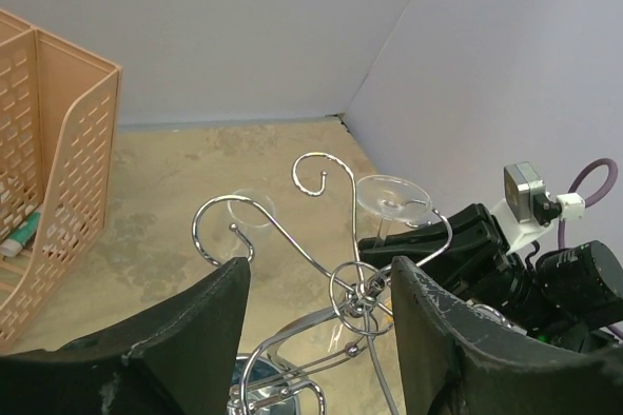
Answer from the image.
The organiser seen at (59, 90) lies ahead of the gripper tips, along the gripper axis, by 286 mm.
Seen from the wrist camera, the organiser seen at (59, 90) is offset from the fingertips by 284 mm left.
